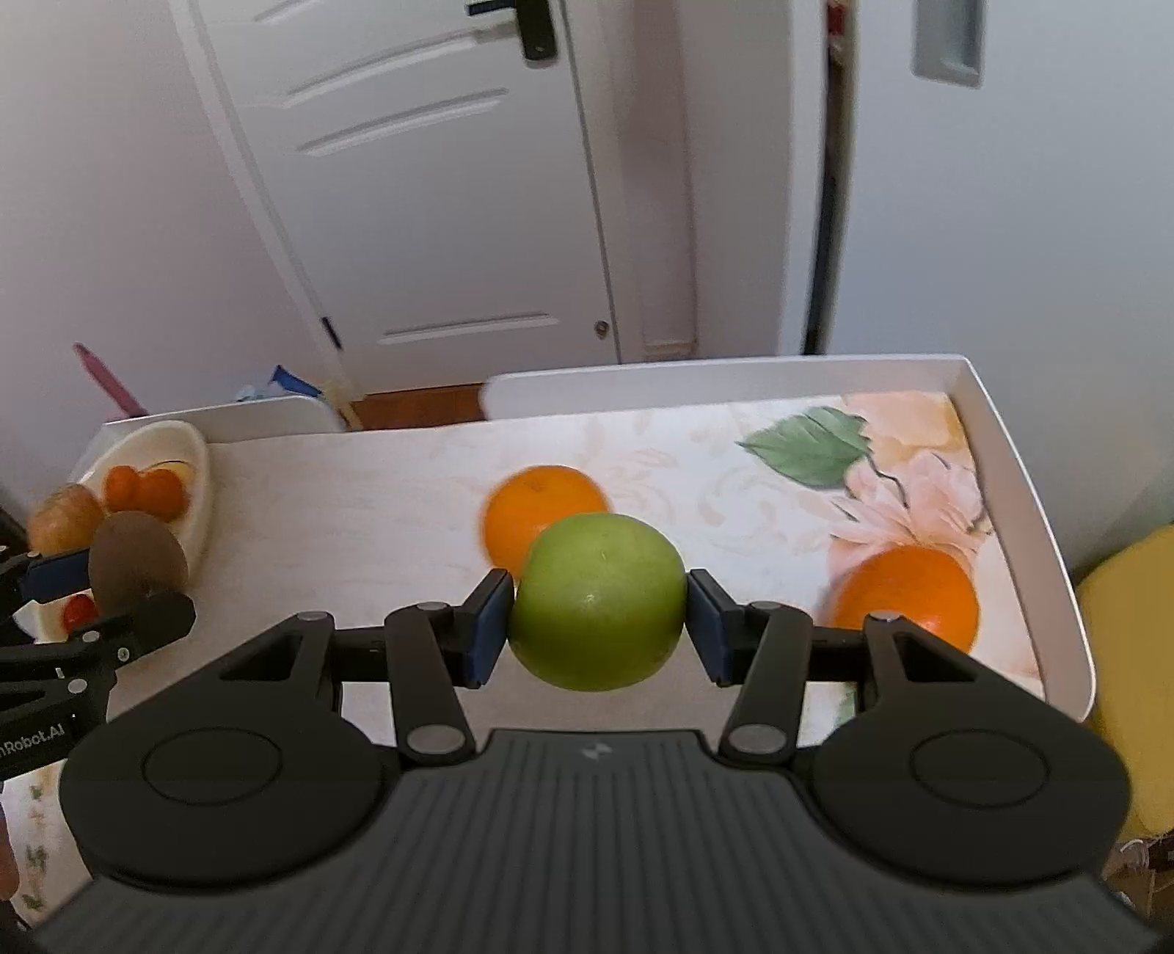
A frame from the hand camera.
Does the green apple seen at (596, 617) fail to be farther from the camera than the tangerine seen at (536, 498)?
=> yes
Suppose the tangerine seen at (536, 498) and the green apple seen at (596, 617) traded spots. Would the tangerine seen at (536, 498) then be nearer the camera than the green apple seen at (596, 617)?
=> yes
